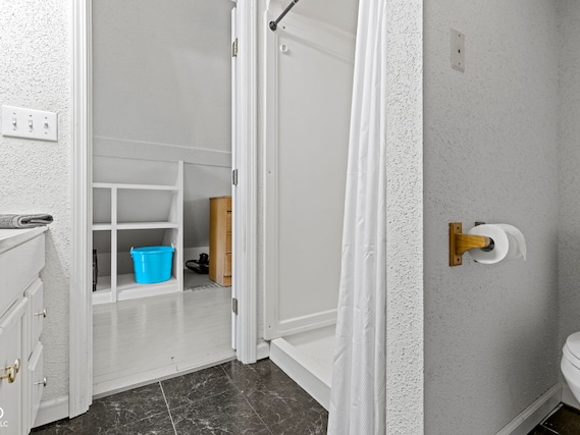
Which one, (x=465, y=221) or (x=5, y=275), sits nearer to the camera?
(x=5, y=275)

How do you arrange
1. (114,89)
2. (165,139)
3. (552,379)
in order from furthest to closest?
(165,139), (114,89), (552,379)

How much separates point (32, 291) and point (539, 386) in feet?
5.98

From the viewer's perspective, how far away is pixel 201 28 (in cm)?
222

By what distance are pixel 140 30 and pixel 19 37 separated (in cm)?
125

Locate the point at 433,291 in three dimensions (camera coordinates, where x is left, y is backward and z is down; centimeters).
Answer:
(-35, -73, 18)

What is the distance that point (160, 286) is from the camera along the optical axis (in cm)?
282

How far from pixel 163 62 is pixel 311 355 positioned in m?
2.35

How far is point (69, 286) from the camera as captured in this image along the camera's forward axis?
117cm

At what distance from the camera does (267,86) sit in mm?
1612

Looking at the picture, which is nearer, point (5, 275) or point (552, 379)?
point (5, 275)

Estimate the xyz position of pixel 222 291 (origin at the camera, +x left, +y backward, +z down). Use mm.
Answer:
(650, -2873, 718)

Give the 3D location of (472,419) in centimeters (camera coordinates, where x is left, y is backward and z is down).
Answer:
(-53, -86, 58)

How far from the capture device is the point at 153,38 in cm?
218

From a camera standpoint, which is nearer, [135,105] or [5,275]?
[5,275]

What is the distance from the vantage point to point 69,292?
1.17 m

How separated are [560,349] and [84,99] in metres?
2.21

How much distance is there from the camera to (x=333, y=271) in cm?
190

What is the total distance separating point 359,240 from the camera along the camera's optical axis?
3.05 ft

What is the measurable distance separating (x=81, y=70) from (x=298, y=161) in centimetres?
107

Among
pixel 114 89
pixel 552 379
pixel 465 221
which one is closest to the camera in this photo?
pixel 465 221

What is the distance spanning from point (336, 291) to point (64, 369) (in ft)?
4.59

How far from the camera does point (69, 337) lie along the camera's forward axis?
1165 millimetres
